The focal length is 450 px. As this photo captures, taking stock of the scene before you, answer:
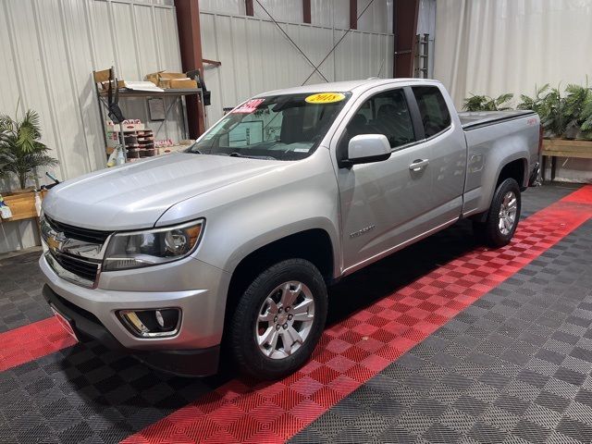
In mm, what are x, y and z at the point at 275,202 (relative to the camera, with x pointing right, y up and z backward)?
(-111, 106, -2391)

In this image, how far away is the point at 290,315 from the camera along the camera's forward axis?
256cm

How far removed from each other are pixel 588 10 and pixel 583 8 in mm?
103

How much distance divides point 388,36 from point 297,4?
3059mm

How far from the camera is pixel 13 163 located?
5527 mm

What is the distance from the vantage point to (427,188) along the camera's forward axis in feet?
11.2

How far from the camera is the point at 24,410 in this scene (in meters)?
2.48

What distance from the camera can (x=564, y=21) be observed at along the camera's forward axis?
26.7ft

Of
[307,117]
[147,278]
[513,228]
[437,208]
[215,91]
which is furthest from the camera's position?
[215,91]

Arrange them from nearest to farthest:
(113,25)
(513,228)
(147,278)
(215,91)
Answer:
(147,278)
(513,228)
(113,25)
(215,91)

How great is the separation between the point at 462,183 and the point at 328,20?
702 centimetres

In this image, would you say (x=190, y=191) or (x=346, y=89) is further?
(x=346, y=89)

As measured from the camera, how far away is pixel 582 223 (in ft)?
18.2

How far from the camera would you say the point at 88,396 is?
257cm

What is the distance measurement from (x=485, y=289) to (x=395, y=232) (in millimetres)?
1082

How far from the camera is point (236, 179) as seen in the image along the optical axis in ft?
7.69

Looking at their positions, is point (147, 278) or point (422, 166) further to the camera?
point (422, 166)

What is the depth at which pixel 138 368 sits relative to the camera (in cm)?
283

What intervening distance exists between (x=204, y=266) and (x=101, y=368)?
1335 mm

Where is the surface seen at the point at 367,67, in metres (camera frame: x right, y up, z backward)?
(1.69, 3.65, -10.59)

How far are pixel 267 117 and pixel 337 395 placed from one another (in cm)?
200

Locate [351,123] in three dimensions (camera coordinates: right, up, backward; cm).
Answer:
(37, 65, -298)

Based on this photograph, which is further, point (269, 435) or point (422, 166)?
point (422, 166)
